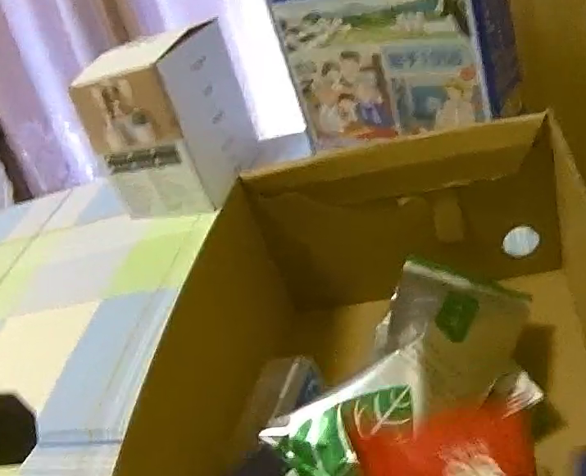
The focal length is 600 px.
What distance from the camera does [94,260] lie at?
671 mm

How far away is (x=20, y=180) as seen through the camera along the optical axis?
1.778 meters

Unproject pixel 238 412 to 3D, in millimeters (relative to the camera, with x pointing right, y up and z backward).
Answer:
(-32, -97, -337)

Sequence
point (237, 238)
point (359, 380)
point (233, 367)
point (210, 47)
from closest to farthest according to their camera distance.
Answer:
1. point (359, 380)
2. point (233, 367)
3. point (237, 238)
4. point (210, 47)

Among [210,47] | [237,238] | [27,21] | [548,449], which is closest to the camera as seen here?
[548,449]

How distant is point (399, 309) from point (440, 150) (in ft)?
0.342

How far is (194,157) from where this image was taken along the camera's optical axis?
62.8 cm

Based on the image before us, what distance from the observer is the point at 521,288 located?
1.346ft

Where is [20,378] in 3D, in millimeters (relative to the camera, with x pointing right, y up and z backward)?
(-269, -124, -543)

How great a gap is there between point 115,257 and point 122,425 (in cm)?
25.4

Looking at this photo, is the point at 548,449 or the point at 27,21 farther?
the point at 27,21

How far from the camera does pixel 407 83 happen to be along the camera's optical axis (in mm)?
568

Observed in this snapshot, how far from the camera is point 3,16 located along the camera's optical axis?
1534 millimetres

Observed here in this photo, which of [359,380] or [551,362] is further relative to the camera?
[551,362]

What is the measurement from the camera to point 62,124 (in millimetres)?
1695

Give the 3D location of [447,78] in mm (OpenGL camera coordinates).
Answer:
(137, 149, -540)

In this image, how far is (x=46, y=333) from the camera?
23.07 inches

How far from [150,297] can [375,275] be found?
0.780ft

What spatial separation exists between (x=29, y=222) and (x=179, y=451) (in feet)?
2.184

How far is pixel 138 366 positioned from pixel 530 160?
0.341m

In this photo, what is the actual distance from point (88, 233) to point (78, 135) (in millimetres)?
1088

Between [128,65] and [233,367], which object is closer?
[233,367]

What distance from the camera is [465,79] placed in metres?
0.532
